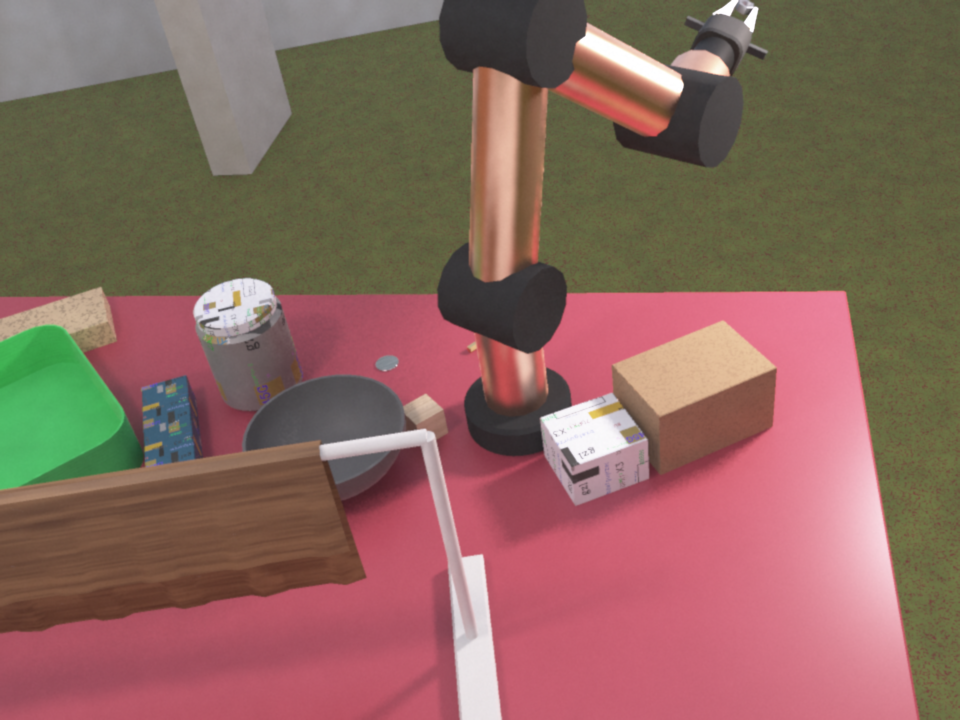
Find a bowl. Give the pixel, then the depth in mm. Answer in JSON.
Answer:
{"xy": [333, 422], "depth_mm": 1009}

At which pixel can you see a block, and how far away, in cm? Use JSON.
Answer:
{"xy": [425, 416], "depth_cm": 97.1}

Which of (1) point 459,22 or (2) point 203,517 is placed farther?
(1) point 459,22

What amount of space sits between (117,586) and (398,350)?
17.43 inches

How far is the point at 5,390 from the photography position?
1.141m

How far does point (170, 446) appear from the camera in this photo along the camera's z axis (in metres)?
0.980

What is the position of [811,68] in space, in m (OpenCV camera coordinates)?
(1.045, -0.919, 3.186)

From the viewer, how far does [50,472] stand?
0.945 meters

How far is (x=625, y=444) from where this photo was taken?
880mm

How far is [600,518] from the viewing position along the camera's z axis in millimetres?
885

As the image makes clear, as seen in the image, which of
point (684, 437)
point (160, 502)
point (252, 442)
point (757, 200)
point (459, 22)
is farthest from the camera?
point (757, 200)

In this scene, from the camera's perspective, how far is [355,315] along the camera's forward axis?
1168 mm

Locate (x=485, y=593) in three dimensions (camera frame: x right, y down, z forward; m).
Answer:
(0.004, 0.191, 0.825)

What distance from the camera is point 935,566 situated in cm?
170.3

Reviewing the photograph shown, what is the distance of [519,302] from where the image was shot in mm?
844

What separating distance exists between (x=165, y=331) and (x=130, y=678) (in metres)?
0.483

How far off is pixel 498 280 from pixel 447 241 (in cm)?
184.8

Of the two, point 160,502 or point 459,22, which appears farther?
point 459,22

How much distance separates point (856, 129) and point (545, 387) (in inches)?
88.74
